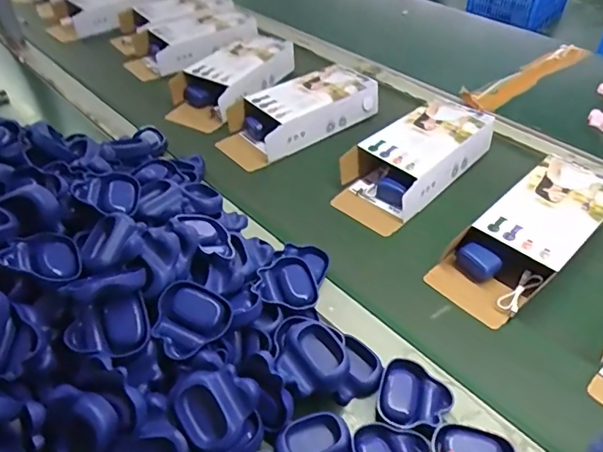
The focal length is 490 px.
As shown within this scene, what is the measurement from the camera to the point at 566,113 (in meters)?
0.778

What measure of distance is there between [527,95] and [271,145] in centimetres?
45.1

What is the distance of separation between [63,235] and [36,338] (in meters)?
0.111

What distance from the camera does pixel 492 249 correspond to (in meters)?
0.531

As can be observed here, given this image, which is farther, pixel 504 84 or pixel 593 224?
pixel 504 84

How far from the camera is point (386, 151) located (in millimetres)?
618

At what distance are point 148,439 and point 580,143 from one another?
2.295ft

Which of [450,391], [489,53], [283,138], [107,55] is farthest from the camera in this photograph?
[489,53]

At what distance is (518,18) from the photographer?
8.027 feet

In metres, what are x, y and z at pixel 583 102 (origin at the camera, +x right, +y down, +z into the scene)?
(0.461, -0.203, 0.806)

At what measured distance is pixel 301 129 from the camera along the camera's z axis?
2.228 ft

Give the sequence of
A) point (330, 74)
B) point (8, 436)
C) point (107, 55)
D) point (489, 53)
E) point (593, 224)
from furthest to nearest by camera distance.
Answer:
point (489, 53) > point (107, 55) > point (330, 74) > point (593, 224) > point (8, 436)

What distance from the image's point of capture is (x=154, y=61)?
80.3cm

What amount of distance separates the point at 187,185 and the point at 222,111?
0.188m

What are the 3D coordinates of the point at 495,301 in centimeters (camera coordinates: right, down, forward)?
(20.2, 7.9, 51.4)

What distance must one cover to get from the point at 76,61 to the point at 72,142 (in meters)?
0.253

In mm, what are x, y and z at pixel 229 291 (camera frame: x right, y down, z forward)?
(-67, 61, 461)

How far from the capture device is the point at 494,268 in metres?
0.520

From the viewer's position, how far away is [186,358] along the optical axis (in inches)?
15.59

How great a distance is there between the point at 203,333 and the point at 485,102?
0.587 metres

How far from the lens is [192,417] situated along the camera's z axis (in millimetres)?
379

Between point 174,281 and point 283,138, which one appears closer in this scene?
point 174,281

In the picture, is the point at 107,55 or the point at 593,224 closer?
the point at 593,224
